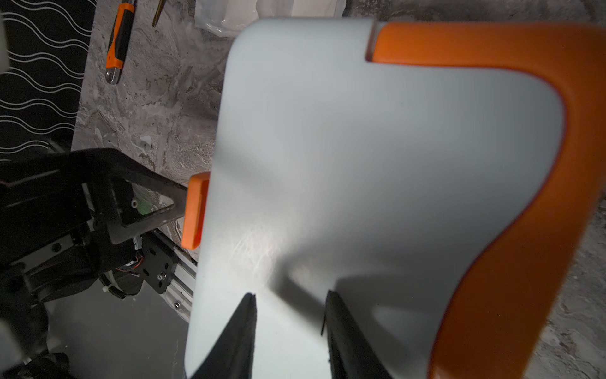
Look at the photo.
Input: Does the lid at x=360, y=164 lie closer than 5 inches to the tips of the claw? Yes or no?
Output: Yes.
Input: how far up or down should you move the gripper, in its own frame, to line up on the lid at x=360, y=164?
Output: 2.2 inches up.
